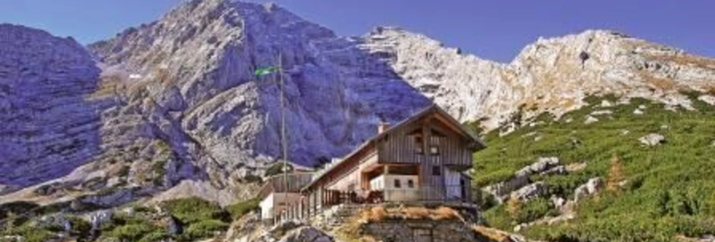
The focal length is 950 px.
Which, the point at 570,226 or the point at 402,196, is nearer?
the point at 402,196

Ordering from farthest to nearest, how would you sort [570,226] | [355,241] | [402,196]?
1. [570,226]
2. [402,196]
3. [355,241]

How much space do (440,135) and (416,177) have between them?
8.96ft

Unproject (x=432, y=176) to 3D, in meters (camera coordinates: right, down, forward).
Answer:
(4.05, 2.99, 50.94)

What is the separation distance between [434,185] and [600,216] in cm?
2886

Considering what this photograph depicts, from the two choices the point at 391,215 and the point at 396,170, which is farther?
the point at 396,170

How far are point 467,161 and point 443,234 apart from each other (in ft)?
38.5

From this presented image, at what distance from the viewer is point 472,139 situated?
168 feet

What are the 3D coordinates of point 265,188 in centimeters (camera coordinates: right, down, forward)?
(-702, 510, 7181)

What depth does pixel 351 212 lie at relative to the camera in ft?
141

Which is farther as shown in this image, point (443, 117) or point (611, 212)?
point (611, 212)

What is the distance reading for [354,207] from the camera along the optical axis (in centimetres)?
4309

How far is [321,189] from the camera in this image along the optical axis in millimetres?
58656

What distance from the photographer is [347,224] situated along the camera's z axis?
1657 inches

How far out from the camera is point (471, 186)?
183 feet

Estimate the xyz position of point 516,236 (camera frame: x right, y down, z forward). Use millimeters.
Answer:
(7967, 5773, 47375)

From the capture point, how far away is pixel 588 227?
6538cm

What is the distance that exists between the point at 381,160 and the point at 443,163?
3870mm

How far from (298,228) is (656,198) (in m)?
46.9

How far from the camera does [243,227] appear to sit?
6738cm

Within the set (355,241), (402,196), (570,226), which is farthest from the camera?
(570,226)

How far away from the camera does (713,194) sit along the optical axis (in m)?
72.8

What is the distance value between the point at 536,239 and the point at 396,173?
1292cm
